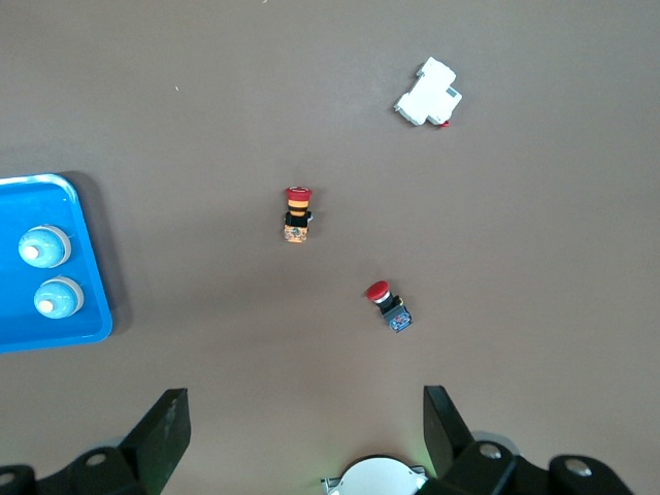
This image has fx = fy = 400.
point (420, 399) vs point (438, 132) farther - point (420, 399)
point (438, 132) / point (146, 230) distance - 459 millimeters
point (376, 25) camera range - 534 millimeters
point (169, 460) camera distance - 131 millimeters
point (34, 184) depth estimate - 557 millimeters
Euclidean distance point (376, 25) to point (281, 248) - 340 millimeters
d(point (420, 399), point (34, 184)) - 685 millimeters
